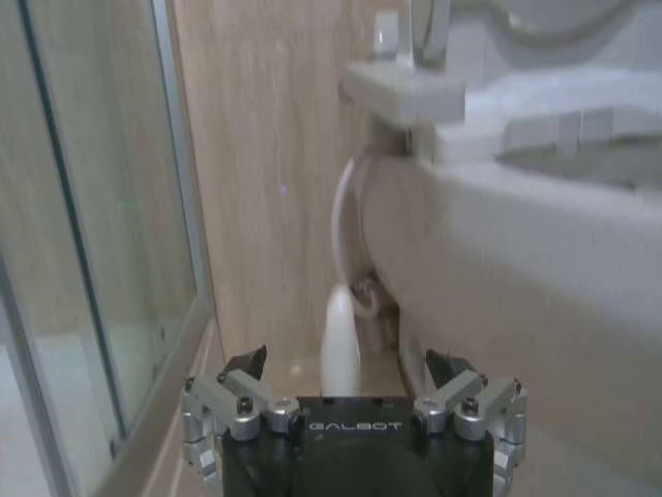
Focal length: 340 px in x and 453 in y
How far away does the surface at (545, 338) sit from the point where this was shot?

315 mm

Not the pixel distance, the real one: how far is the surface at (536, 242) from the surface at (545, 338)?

74 mm

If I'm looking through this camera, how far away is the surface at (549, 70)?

469 mm

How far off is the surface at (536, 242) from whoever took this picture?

294 mm

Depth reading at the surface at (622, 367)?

262 mm

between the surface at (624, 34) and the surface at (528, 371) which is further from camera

The surface at (624, 34)

